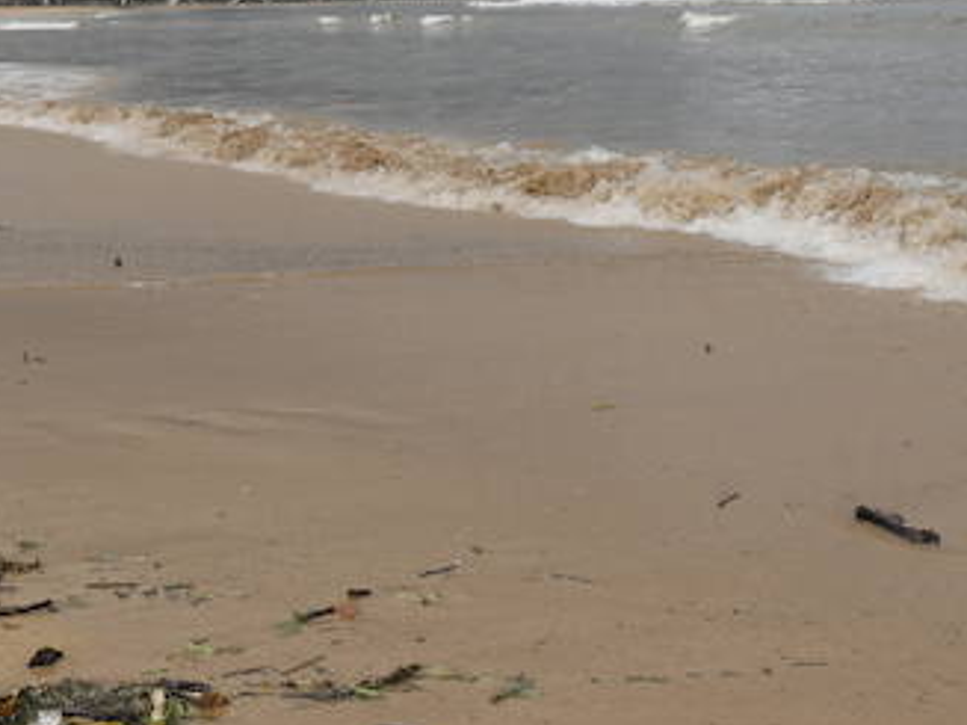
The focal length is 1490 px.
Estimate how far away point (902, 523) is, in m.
3.709
